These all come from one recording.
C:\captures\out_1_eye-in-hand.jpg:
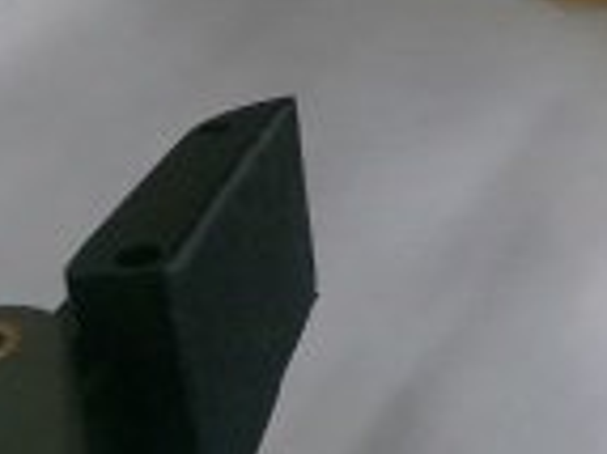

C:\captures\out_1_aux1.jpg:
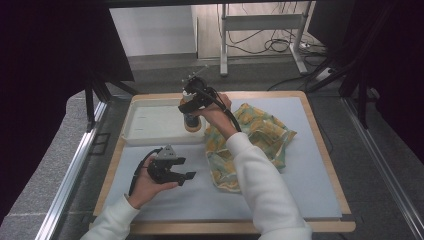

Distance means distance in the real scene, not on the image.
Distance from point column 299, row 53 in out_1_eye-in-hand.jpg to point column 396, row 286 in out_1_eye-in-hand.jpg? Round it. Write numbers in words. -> Six centimetres
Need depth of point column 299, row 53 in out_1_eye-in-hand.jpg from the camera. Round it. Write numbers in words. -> Nineteen centimetres
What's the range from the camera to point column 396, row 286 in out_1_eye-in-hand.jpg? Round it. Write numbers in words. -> Seventeen centimetres
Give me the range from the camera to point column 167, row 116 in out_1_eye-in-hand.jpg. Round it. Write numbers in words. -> Nineteen centimetres
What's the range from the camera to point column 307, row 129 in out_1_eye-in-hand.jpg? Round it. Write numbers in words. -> Eighteen centimetres
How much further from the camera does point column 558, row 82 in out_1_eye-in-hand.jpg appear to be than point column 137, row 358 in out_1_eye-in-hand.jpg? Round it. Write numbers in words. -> Eleven centimetres
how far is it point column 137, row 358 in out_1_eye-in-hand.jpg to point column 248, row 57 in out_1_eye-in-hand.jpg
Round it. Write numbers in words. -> Twelve centimetres
